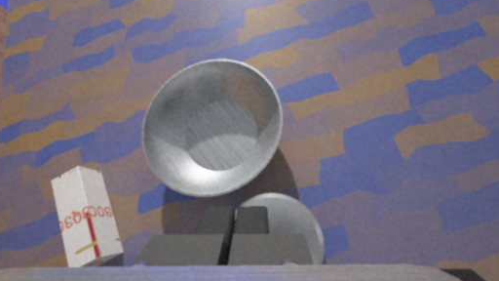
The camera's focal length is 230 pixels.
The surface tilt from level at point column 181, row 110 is 43 deg.
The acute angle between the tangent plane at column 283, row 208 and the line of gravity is 90 deg.
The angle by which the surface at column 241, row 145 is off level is 0 deg.
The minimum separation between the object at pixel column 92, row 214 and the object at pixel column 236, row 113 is 0.076 m.
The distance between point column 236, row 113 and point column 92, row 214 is 0.179 m.
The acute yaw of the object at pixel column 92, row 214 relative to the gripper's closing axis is 64 deg.
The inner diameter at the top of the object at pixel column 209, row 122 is 0.139 m.
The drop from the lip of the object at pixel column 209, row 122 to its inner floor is 0.034 m.
